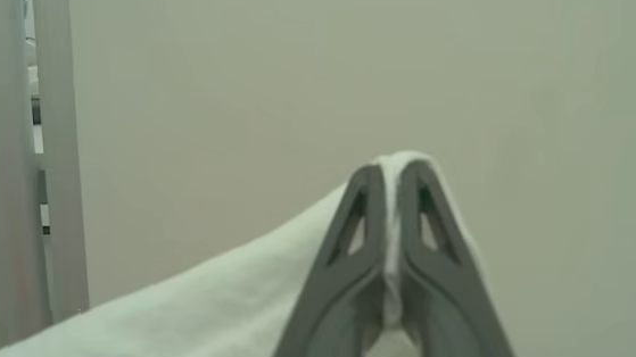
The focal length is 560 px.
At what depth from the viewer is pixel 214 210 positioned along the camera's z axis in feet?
1.509

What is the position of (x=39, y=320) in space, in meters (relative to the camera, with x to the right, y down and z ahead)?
(-0.227, 0.116, 0.491)

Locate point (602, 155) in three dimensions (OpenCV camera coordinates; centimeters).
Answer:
(22.5, -1.8, 42.4)

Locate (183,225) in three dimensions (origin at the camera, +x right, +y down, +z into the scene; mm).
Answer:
(-106, 37, 464)

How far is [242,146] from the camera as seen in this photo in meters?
0.448

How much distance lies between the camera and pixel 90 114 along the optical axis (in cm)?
45.5

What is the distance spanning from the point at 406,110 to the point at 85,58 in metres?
0.252

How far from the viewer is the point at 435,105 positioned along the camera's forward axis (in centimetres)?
42.8

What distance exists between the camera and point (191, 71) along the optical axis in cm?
44.0

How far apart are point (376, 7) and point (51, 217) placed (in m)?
0.308

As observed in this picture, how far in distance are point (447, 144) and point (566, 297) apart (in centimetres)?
16.0

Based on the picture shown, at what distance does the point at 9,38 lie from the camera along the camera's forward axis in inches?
17.75

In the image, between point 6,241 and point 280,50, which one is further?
point 6,241

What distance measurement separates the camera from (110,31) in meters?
0.439

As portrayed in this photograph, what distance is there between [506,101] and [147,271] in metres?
0.317

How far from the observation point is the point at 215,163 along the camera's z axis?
0.453 metres

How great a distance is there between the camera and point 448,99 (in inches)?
16.78

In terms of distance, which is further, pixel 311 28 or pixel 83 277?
pixel 83 277

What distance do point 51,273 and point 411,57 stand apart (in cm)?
33.9

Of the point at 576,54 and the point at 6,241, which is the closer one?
the point at 576,54

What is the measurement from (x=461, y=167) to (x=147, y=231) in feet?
0.838
